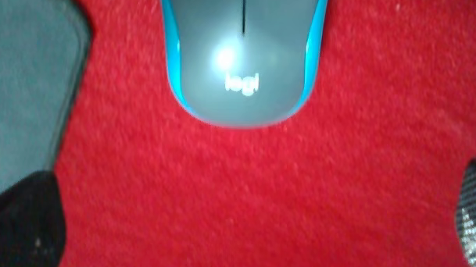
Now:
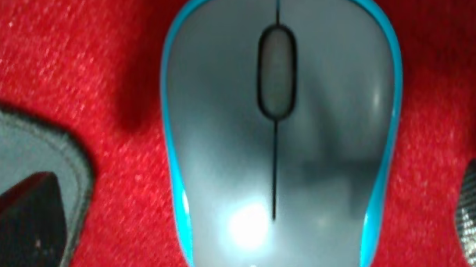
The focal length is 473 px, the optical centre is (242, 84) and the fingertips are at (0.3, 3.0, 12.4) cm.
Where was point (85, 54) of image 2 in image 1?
out of view
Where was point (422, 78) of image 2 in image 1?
out of view
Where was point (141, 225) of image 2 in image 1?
[131, 80]
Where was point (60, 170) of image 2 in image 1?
[63, 29]
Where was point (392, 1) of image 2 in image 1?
out of view
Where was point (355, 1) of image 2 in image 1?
out of view
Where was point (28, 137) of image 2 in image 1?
out of view
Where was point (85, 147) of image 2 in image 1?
[84, 9]
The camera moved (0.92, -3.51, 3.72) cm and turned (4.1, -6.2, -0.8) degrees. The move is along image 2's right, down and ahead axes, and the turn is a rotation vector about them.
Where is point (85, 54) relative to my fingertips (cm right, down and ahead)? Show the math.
Same point in image 1: out of view, so can't triangulate
Estimated depth ≈ 13.2 cm
Right of the camera = (x - centre x) · depth / focal length = (85 - 242) · 13.2 / 473 = -4.4 cm
Down from the camera = (y - centre y) · depth / focal length = (54 - 84) · 13.2 / 473 = -0.8 cm
From the fingertips = (right, down, depth) - fingertips = (-4.4, -0.8, 13.2) - (0.3, 3.0, 12.4) = (-4.7, -3.8, 0.8) cm
Between the fingers? no
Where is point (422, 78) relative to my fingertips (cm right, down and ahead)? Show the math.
Same point in image 1: out of view, so can't triangulate
Estimated depth ≈ 12.6 cm
Right of the camera = (x - centre x) · depth / focal length = (422 - 242) · 12.6 / 473 = 4.8 cm
Down from the camera = (y - centre y) · depth / focal length = (78 - 84) · 12.6 / 473 = -0.2 cm
From the fingertips = (right, down, depth) - fingertips = (4.8, -0.2, 12.6) - (0.3, 3.0, 12.4) = (4.5, -3.2, 0.2) cm
Between the fingers? no
